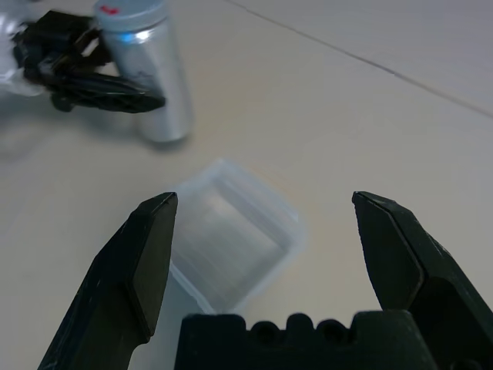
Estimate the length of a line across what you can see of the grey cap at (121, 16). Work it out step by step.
True size ≈ 5.8 cm
Endpoints: (95, 16), (166, 16)
Size in pixels = 166 − 95 = 71 px
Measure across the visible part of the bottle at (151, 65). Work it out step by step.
True size ≈ 5.9 cm
Endpoints: (120, 75), (180, 57)
Size in pixels = √((180 − 120)² + (75 − 57)²) = 63 px
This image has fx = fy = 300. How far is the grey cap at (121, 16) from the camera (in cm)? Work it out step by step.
Distance from the camera = focal length × true size ÷ size in pixels = 300 × 5.8 ÷ 71 = 24.5 cm
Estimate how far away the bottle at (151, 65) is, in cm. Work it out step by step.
Distance from the camera = focal length × true size ÷ size in pixels = 300 × 5.9 ÷ 63 = 28.1 cm
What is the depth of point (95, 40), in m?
0.315
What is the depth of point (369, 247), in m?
0.110
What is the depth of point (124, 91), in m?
0.284
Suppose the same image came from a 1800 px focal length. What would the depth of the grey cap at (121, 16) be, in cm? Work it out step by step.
Distance from the camera = focal length × true size ÷ size in pixels = 1800 × 5.8 ÷ 71 = 147.0 cm
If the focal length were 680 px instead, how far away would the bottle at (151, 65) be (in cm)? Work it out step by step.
Distance from the camera = focal length × true size ÷ size in pixels = 680 × 5.9 ÷ 63 = 63.7 cm
